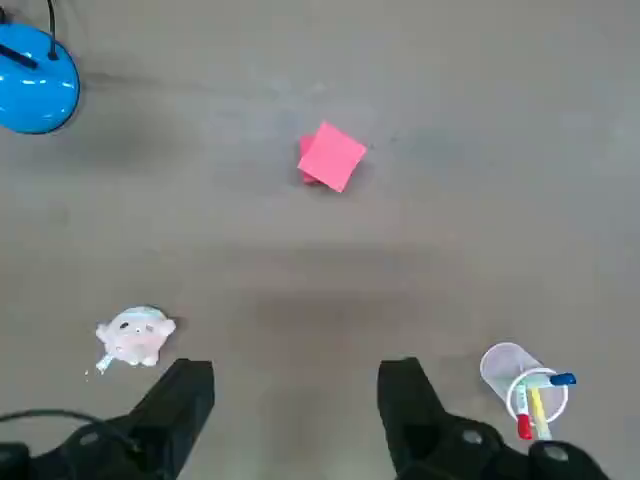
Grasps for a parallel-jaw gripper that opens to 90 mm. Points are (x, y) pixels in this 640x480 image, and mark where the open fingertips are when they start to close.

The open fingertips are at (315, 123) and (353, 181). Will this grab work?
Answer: Yes

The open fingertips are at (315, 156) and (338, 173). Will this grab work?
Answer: No

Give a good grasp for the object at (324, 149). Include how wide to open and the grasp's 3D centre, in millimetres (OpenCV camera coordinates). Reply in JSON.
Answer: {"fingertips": [[302, 141], [357, 175]], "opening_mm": 79, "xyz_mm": [9, -106, 479]}

